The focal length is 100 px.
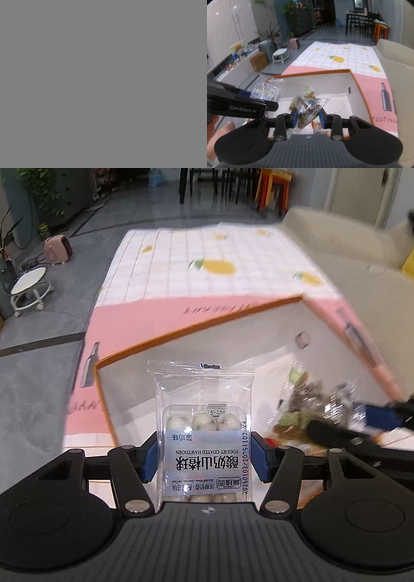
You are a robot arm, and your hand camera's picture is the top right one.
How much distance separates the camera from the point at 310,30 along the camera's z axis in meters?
3.337

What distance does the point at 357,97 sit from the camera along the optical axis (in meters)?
0.249

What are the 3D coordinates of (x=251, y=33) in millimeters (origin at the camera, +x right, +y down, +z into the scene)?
(-1132, -1075, 1446)

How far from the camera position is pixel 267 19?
1.664 metres

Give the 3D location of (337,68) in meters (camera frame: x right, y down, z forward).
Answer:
(0.153, -0.104, 0.506)

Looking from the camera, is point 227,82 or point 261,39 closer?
point 227,82

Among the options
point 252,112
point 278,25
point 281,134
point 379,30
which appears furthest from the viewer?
point 278,25

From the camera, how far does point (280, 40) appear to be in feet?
7.672

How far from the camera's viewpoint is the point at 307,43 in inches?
83.14

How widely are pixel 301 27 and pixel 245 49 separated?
1950 mm

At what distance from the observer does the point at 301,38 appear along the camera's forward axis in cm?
262.3

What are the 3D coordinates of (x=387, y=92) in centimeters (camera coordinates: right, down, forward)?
(34.7, 2.4, 32.4)

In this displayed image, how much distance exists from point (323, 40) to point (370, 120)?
2.410 m

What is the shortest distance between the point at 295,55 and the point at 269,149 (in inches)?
69.59

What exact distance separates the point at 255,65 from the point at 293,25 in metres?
1.836

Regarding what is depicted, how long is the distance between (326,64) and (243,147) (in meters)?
0.551

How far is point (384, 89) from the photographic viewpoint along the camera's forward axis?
342 mm

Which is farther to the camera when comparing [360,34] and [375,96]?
[360,34]

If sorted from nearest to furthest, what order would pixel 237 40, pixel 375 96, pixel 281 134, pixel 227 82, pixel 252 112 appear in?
pixel 281 134, pixel 252 112, pixel 375 96, pixel 227 82, pixel 237 40

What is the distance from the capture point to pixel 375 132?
5.4cm

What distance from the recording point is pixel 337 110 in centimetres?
31.9

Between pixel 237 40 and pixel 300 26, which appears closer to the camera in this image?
pixel 237 40

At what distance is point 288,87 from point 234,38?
1.688 metres
